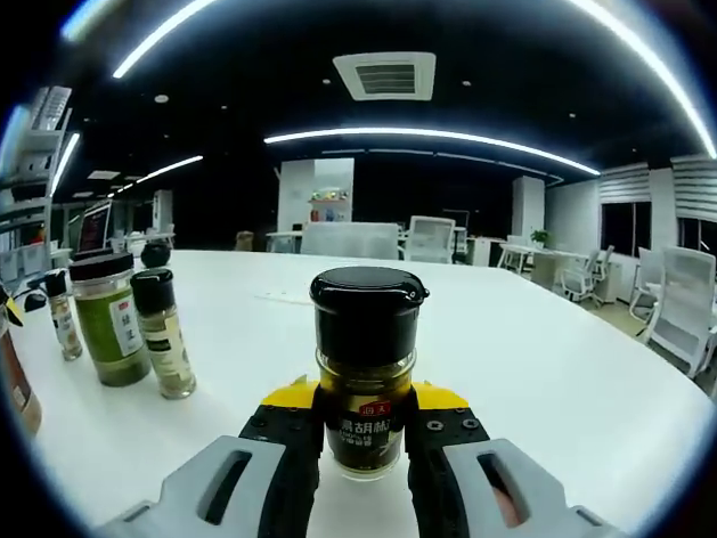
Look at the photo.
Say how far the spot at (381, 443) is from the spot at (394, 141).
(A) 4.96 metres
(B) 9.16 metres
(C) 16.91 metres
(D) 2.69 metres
A
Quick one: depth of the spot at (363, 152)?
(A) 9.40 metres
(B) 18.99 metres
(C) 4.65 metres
C
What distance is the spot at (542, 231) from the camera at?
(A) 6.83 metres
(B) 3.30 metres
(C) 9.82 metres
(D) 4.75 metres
B
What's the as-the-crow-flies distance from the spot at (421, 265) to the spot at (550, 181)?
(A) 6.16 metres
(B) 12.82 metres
A
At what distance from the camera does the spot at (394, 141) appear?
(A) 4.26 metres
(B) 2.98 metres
A
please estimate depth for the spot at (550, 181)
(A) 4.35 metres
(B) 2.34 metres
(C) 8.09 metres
A
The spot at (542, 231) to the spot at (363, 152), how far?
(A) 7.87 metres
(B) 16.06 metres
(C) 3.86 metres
C
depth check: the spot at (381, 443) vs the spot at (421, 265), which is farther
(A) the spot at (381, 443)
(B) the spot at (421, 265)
B
